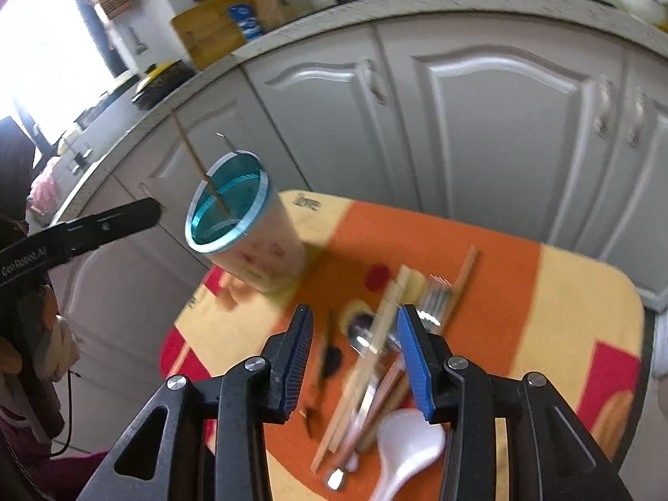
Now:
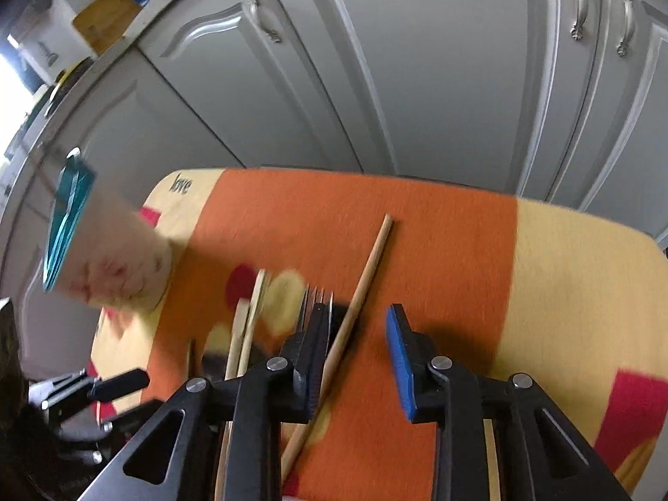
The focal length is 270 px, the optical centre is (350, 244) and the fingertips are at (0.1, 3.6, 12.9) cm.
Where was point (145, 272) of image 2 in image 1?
[291, 259]
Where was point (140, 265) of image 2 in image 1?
[291, 253]
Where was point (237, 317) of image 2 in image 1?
[388, 290]
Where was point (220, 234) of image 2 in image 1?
[352, 244]
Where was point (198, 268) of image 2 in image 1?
[335, 264]
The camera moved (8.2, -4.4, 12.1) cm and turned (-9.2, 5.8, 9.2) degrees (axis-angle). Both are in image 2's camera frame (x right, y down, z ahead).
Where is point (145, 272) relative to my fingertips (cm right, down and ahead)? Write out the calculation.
Same point in image 1: (291, 259)
Lens distortion: too large to triangulate
Estimated depth ≈ 18.9 cm
Right of the camera ≈ -18.4 cm
Down from the camera ≈ 2.6 cm
Offset = (right, down, depth) − fingertips = (-18.4, 2.6, 18.9) − (0.1, 3.6, 12.9) = (-18.5, -1.0, 6.0) cm
If I closed now, would that point be between the fingertips? no
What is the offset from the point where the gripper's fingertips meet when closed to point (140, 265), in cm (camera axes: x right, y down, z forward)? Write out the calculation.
Same point in image 1: (291, 253)
Lens distortion: too large to triangulate
Estimated depth ≈ 18.3 cm
Right of the camera ≈ -18.5 cm
Down from the camera ≈ 1.8 cm
Offset = (right, down, depth) − fingertips = (-18.5, 1.8, 18.3) − (0.1, 3.6, 12.9) = (-18.6, -1.8, 5.4) cm
If I closed now, would that point be between the fingertips? no
